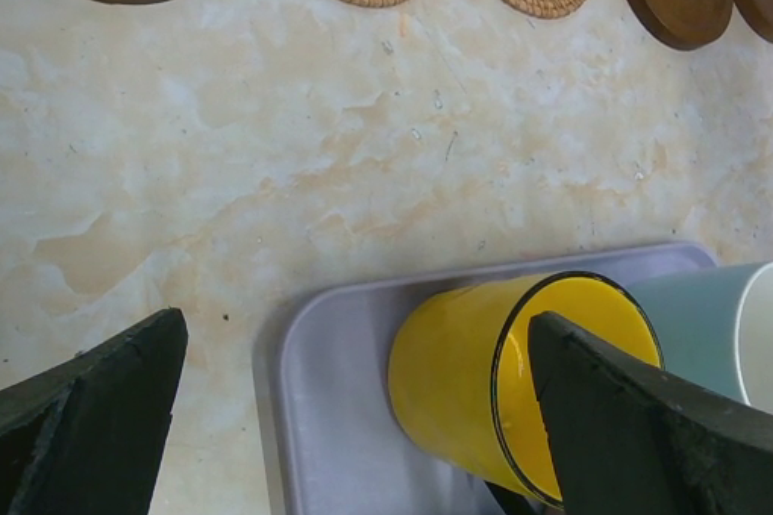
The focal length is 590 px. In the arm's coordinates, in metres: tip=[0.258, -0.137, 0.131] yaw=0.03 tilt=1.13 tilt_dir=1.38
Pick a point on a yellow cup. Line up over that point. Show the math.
Yellow cup: at (461, 385)
Going straight down, the gripper lands at: (245, 347)
Error right in the image: about 0.066 m
Error up in the image: about -0.015 m
Image right, in the arm's axes = (cos(yaw), sin(yaw)) = (cos(0.03), sin(0.03)) = (1.000, 0.030)
Image up, in the arm's axes = (-sin(yaw), cos(yaw)) = (-0.030, 1.000)
Move = error right * image right + error up * image up = 0.066 * (1.000, 0.030) + (-0.015) * (-0.030, 1.000) = (0.066, -0.013) m
New position = tip + move = (0.258, -0.137) + (0.066, -0.013) = (0.324, -0.150) m
Length of the move = sqrt(0.066^2 + (-0.013)^2) = 0.067 m
Lined up already (within 0.02 m)? 0.067 >= 0.02, so no
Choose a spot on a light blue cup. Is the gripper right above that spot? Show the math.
Light blue cup: at (731, 352)
Going straight down, the gripper lands at: (245, 347)
Error right in the image: about 0.172 m
Error up in the image: about -0.003 m
Image right, in the arm's axes = (cos(yaw), sin(yaw)) = (cos(0.03), sin(0.03)) = (1.000, 0.030)
Image up, in the arm's axes = (-sin(yaw), cos(yaw)) = (-0.030, 1.000)
Move = error right * image right + error up * image up = 0.172 * (1.000, 0.030) + (-0.003) * (-0.030, 1.000) = (0.172, 0.002) m
New position = tip + move = (0.258, -0.137) + (0.172, 0.002) = (0.430, -0.135) m
Length of the move = sqrt(0.172^2 + 0.002^2) = 0.172 m
Lined up (within 0.02 m)? 0.172 >= 0.02, so no
